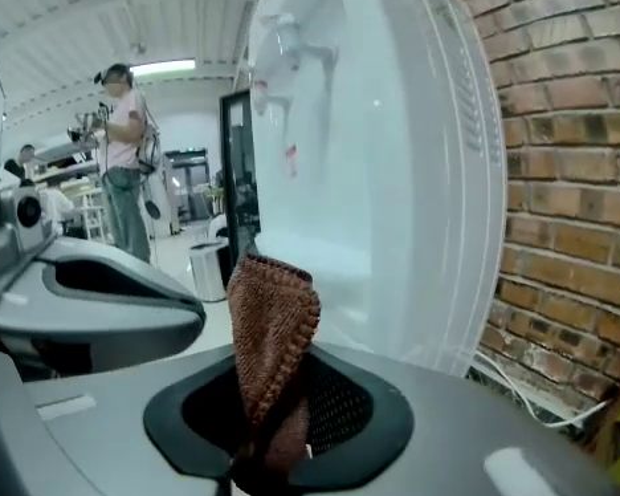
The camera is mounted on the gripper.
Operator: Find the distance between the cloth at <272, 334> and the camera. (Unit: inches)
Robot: ~2.9 in.
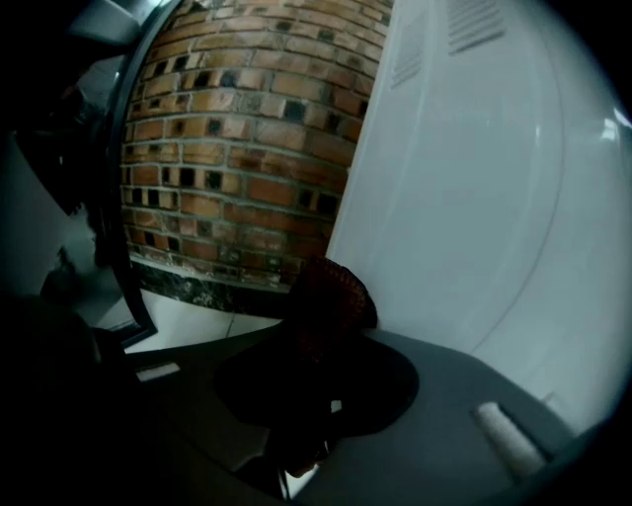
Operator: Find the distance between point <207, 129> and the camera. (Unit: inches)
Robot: ~9.1 in.
